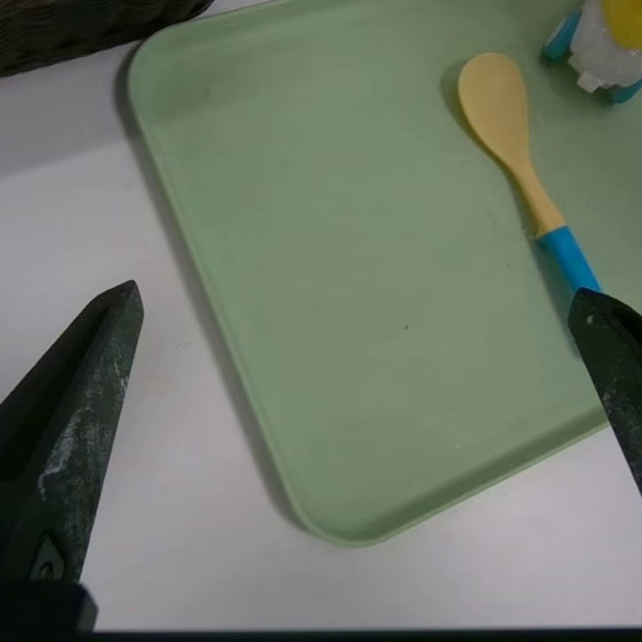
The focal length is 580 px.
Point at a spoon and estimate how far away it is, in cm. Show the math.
Position in the image: (492, 86)
Endpoints: (479, 55), (551, 253)
Size in pixels = √((551 − 479)² + (253 − 55)²) = 211 px
True size ≈ 11.6 cm
Depth = focal length × true size ÷ size in pixels = 580 × 11.6 ÷ 211 = 31.9 cm
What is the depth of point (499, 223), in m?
0.31
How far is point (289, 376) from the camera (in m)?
0.28
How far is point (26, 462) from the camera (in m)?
0.08
